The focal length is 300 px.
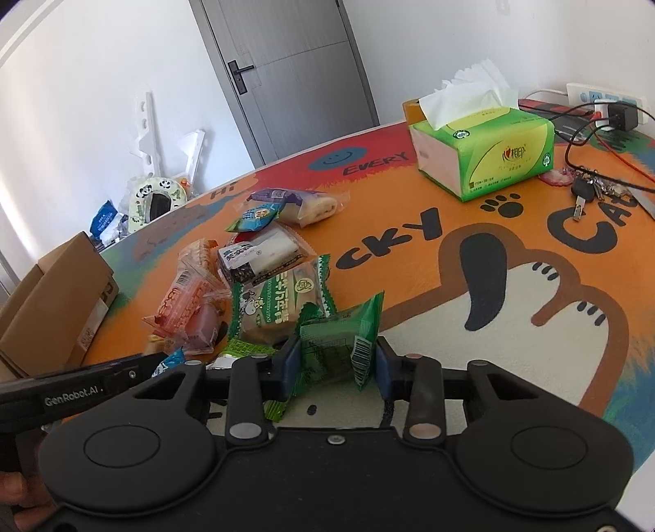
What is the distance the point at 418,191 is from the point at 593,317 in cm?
21.6

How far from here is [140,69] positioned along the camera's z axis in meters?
1.297

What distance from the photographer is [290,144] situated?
6.062ft

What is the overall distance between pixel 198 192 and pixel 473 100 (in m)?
1.945

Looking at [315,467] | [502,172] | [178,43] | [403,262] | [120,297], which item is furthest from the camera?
[178,43]

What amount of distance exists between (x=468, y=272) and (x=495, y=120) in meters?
0.160

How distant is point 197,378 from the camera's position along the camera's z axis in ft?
0.256

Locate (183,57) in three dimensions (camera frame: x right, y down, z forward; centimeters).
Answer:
(-92.4, -129.0, 135.0)

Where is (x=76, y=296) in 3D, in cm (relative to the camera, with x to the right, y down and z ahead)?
(-29.7, 3.0, 25.6)

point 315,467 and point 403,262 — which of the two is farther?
point 403,262

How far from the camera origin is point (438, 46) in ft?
2.775

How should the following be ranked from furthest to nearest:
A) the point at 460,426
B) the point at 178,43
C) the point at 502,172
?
the point at 178,43 > the point at 502,172 > the point at 460,426

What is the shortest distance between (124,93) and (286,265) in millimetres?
2030

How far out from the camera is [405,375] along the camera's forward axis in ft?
0.308

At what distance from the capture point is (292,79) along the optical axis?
5.294 ft

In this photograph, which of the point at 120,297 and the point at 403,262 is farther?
the point at 120,297

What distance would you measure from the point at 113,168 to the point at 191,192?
68.0 cm

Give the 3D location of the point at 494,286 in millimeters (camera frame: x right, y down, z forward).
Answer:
(103, 11, 181)

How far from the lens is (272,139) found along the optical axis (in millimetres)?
1804

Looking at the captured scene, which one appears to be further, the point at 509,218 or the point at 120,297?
the point at 120,297

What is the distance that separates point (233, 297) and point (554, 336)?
0.220 meters

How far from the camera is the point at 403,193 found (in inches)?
12.19

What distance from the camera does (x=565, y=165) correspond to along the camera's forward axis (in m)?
0.264
